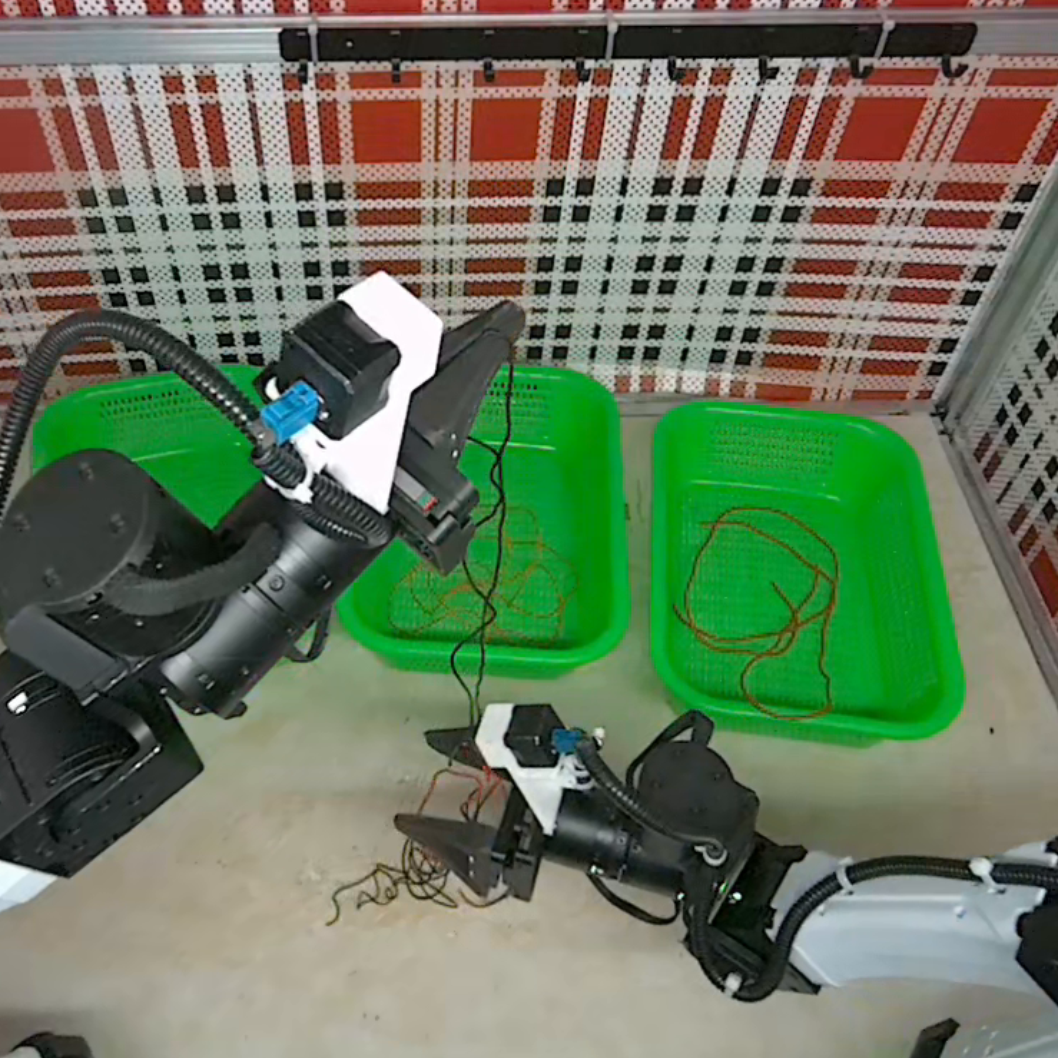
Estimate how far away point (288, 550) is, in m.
0.402
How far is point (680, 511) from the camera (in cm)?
114.1
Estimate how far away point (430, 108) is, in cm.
98.8
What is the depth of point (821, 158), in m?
1.033
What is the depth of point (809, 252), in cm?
112.8
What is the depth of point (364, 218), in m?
1.098
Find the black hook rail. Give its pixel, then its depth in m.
(398, 49), 0.897 m
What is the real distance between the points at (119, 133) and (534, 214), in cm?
42.0
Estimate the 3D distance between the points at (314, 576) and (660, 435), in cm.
76.2
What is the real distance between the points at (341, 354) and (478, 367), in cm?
10.5
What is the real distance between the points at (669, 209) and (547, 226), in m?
0.126
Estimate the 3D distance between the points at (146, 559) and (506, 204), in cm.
84.1
